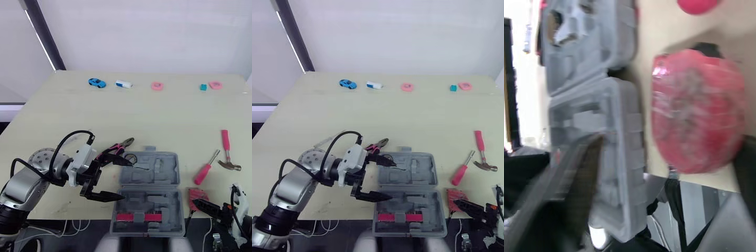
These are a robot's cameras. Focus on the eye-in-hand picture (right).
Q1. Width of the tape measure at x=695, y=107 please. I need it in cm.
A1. Side to side, the width of the tape measure at x=695, y=107 is about 4.3 cm.

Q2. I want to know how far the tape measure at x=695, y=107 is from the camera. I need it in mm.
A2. Along the camera's viewing axis, the tape measure at x=695, y=107 is 81 mm out.

